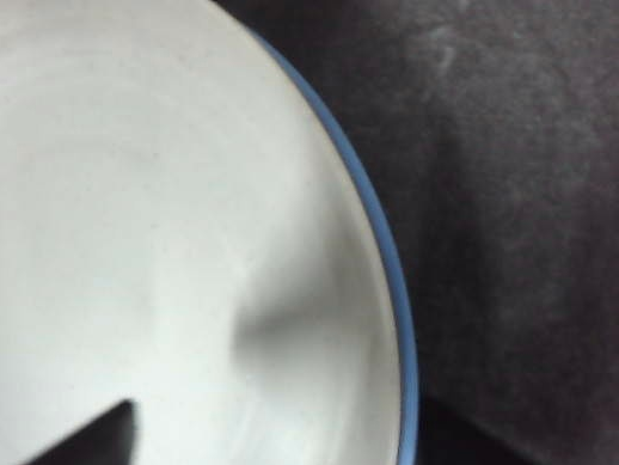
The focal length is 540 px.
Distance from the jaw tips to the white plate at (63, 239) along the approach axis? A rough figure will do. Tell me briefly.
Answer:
About 6 centimetres.
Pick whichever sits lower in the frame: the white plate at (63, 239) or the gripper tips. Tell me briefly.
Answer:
The gripper tips are lower in the frame.
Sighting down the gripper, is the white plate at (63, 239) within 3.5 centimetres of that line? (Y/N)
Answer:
N
